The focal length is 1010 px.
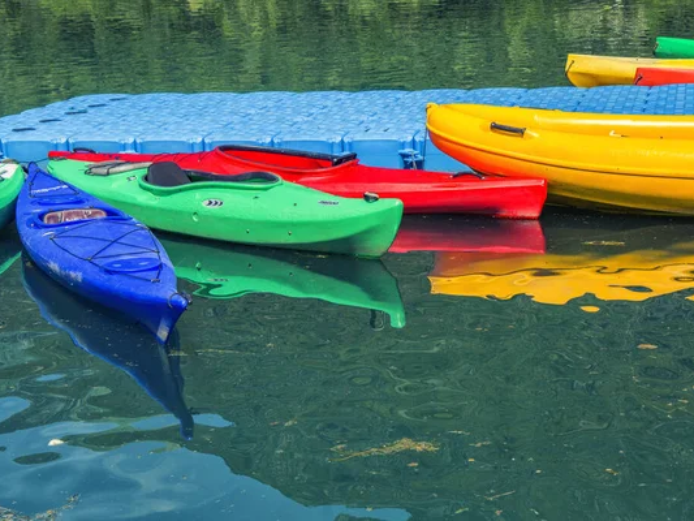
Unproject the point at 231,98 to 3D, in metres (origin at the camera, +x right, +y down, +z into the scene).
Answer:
(-1.42, -1.98, 12.42)

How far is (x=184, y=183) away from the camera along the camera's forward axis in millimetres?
8603

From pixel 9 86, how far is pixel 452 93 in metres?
9.30

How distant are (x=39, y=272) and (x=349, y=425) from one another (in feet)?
11.7

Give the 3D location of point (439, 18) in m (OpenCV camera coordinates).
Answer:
(2.14, -5.58, 23.42)

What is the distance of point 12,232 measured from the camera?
9037 mm

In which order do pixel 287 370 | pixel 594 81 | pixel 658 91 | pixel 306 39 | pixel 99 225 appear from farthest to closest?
1. pixel 306 39
2. pixel 594 81
3. pixel 658 91
4. pixel 99 225
5. pixel 287 370

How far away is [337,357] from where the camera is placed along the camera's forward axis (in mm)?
6217

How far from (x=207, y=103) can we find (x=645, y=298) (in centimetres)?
677

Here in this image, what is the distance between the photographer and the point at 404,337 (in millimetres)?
6452

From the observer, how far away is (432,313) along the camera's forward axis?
681 cm

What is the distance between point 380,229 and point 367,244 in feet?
0.64

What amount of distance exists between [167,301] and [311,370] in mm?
958

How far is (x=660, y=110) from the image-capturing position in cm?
981

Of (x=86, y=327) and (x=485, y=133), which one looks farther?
(x=485, y=133)

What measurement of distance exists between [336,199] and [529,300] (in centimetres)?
186

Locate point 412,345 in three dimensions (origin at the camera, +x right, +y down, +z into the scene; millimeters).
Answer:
(406, 532, 6326)

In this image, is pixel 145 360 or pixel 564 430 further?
pixel 145 360

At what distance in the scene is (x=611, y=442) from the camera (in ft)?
16.8

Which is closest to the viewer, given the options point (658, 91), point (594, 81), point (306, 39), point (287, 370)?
point (287, 370)

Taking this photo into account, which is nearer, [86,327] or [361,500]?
[361,500]

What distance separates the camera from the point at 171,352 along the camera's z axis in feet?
20.7

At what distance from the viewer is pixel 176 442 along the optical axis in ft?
17.4
